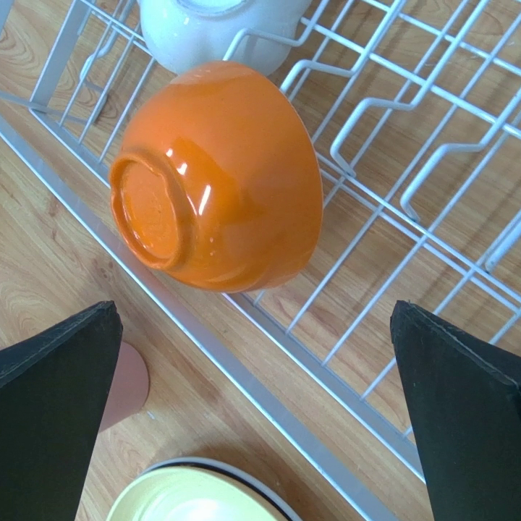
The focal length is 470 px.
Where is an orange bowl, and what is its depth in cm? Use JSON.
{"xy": [215, 171], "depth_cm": 18.8}
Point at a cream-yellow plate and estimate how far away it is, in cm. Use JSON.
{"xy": [176, 493], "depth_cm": 33.0}
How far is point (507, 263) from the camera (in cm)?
24.3
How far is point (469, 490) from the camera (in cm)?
9.3
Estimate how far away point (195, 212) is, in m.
0.193
